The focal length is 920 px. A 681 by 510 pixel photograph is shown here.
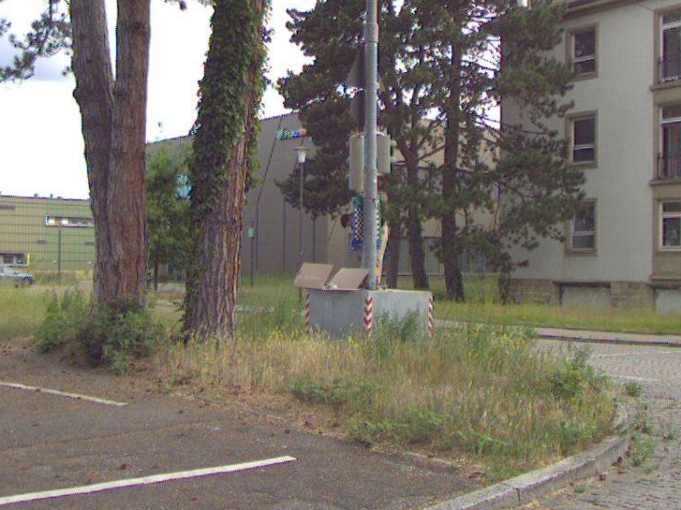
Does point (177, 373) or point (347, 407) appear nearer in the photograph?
point (347, 407)

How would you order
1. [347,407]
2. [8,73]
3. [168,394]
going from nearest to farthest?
1. [347,407]
2. [168,394]
3. [8,73]

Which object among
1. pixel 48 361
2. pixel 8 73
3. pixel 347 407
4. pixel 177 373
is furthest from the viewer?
pixel 8 73

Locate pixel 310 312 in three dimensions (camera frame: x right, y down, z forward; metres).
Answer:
(-0.51, 0.87, 14.82)

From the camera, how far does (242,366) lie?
9800 millimetres

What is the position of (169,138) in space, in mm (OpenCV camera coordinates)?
(-8278, -5392, 43685)

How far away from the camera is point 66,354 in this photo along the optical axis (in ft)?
38.4

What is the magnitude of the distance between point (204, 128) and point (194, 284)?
2.00m

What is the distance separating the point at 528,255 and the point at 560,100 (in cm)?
807

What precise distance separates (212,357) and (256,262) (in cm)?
4105

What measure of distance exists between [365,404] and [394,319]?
190 inches

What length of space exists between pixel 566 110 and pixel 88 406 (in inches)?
1361

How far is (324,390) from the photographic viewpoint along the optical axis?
889 centimetres

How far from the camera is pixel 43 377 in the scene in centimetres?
984

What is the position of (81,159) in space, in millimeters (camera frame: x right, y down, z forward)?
(-3565, -1271, 12359)

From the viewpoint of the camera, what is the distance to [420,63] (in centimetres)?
3435

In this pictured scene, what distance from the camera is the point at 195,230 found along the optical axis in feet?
40.2

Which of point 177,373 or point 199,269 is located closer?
point 177,373

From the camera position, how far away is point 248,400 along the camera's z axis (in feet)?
28.8

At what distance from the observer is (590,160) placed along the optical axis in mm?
39240

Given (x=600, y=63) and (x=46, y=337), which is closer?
(x=46, y=337)

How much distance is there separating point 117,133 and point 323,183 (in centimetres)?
2496

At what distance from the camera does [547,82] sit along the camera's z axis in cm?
3490
